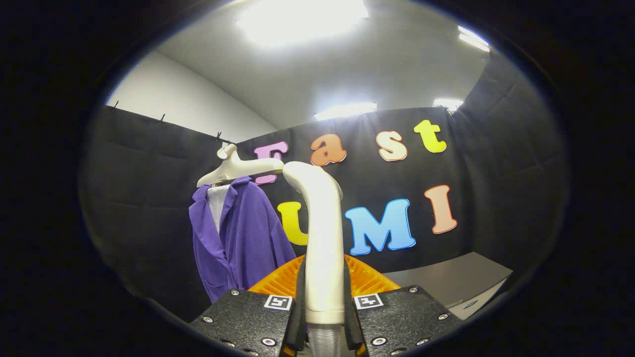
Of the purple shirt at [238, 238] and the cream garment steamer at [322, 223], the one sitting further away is the purple shirt.
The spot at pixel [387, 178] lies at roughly 84.7 cm from the camera.
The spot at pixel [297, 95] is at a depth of 224.4 cm.
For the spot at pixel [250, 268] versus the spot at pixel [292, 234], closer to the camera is the spot at pixel [250, 268].
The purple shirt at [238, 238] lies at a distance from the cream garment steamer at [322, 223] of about 32.6 cm.
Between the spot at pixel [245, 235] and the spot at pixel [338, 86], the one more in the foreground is the spot at pixel [245, 235].
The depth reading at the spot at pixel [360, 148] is 95.5 cm.
